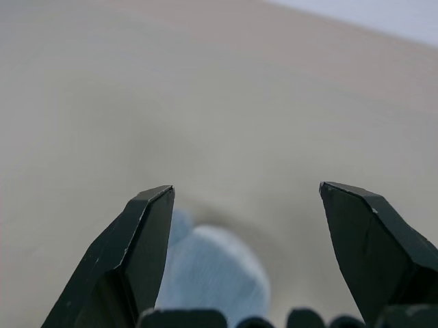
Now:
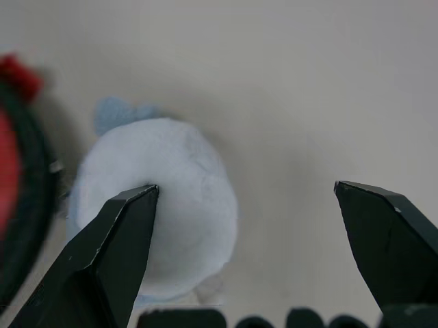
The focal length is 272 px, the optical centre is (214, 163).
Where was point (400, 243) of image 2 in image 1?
on the gripper
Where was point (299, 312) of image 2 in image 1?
on the gripper
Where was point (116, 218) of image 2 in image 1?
on the gripper
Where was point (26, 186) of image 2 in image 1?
out of view
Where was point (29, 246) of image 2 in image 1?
out of view
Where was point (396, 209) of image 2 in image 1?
on the gripper
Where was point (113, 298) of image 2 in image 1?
on the gripper
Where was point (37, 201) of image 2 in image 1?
out of view
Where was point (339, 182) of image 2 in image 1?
on the gripper
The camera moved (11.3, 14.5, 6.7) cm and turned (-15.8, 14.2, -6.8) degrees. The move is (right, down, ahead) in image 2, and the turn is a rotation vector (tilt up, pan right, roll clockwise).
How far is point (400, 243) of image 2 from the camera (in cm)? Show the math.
Match in image 1: it moves with the camera, so can't triangulate
Depth by eye ≈ 6.7 cm
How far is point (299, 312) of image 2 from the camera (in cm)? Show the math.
Match in image 1: it moves with the camera, so can't triangulate
Depth by eye ≈ 5.3 cm
